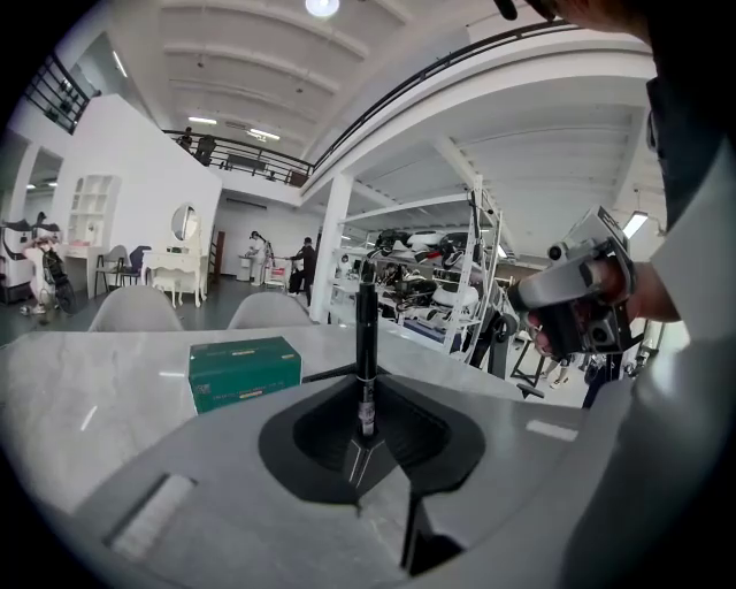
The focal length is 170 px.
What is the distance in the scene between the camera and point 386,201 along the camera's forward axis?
3.597 meters

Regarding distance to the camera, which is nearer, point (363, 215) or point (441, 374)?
point (441, 374)

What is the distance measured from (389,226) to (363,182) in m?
1.616

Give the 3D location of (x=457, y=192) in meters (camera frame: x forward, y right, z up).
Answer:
(2.719, 1.648, 1.800)

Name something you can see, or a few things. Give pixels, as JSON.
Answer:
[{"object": "marker", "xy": [366, 346]}]

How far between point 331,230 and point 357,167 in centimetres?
101.8

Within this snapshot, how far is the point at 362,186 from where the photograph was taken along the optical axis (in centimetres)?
319.9

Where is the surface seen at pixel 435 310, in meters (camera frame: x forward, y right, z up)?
(1.185, 0.486, -0.137)

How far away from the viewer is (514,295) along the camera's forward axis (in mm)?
120

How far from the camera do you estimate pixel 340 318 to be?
2.273 m

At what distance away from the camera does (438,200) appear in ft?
3.850

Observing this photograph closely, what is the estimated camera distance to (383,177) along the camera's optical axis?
2.851 metres

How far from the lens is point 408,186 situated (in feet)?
9.859

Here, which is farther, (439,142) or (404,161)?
(404,161)

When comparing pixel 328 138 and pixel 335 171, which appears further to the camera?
pixel 328 138

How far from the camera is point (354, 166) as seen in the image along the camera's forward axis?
219.1cm

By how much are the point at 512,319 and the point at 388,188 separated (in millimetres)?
3251

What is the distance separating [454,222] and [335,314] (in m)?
1.883
